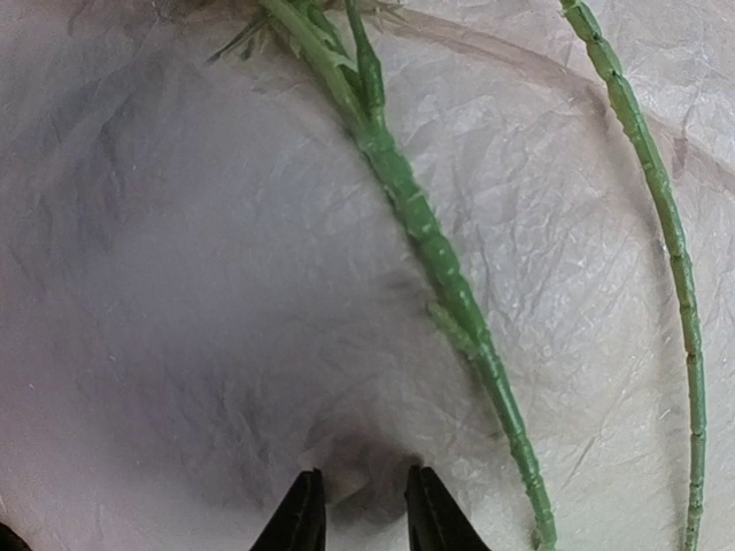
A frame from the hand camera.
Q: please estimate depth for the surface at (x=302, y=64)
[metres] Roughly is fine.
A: Roughly 0.08 metres.
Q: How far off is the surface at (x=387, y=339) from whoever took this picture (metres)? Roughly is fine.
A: Looks like 0.09 metres.
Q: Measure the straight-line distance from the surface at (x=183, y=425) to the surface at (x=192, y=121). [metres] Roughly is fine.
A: That's roughly 0.08 metres.
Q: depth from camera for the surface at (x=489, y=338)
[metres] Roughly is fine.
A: Maybe 0.09 metres.
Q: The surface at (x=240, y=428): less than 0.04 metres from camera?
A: no
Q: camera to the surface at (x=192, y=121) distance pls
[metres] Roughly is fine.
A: Estimated at 0.09 metres.
